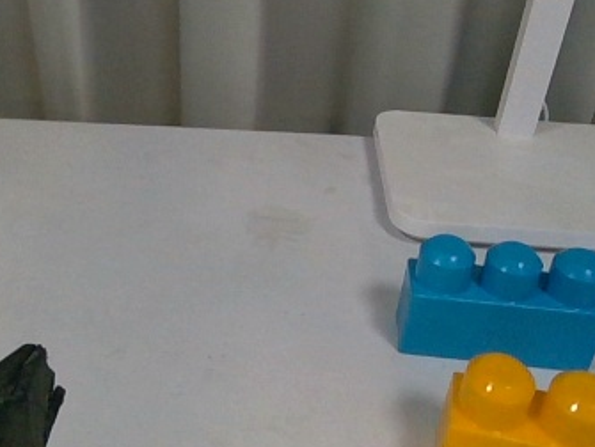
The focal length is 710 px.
Question: Figure out whether point <36, 57> or point <494, 180> is nearer the camera.
Answer: That's point <494, 180>.

Question: depth of point <391, 133>
[m]
Answer: Close to 0.563 meters.

Question: Of point <102, 132> and point <135, 325>, which one is farther from the camera?
Answer: Point <102, 132> lies farther out.

